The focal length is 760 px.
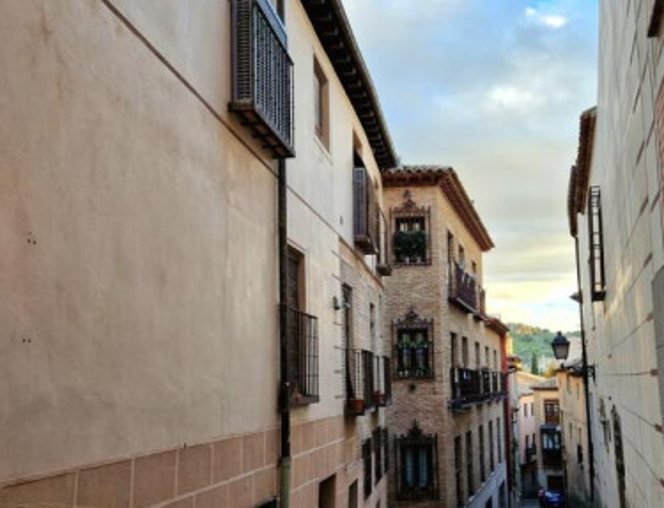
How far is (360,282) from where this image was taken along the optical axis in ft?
45.2

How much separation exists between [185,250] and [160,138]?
865 mm

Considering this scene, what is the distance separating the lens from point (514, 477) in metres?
37.8

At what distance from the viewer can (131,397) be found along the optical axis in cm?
484

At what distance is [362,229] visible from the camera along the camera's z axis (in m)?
13.1

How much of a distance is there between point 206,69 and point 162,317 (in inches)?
90.7

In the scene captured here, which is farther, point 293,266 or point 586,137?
point 586,137

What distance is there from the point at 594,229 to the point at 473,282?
44.9ft

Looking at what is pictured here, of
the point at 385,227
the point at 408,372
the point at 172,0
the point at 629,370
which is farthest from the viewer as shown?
the point at 408,372

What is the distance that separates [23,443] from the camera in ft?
12.2

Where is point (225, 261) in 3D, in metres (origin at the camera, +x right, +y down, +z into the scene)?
(-0.93, 0.07, 6.75)

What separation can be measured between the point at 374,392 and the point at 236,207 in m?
7.49

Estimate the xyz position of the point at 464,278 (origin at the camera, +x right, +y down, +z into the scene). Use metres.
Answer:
(4.39, 0.83, 24.95)

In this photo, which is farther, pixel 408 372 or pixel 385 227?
pixel 408 372

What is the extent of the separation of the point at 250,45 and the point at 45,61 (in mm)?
3273

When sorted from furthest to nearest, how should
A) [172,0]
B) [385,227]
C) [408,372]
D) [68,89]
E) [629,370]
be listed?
1. [408,372]
2. [385,227]
3. [629,370]
4. [172,0]
5. [68,89]

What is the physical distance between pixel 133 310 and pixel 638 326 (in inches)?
199

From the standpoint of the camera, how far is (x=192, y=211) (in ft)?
19.8

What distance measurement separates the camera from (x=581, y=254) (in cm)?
2103

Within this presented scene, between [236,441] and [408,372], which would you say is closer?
[236,441]

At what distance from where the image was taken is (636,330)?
25.2 feet

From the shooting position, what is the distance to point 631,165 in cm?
740

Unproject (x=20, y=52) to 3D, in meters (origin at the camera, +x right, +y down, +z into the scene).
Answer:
(-1.54, -0.99, 3.88)
